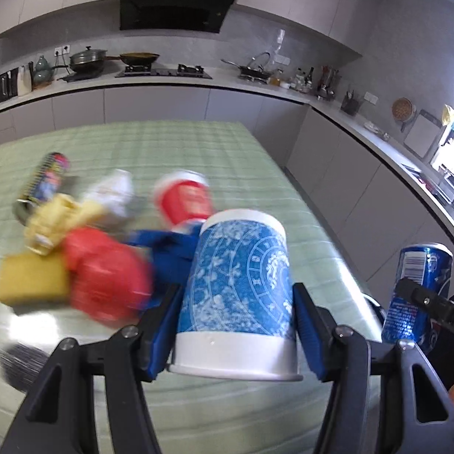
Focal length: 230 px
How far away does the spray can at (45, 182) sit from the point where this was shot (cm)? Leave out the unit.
24.0
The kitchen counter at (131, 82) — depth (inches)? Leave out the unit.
46.6
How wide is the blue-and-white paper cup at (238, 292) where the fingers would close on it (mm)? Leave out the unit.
51
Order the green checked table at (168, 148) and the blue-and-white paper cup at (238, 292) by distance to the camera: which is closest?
blue-and-white paper cup
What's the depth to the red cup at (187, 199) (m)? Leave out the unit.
0.252
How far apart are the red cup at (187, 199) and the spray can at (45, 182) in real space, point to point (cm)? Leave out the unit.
23.0
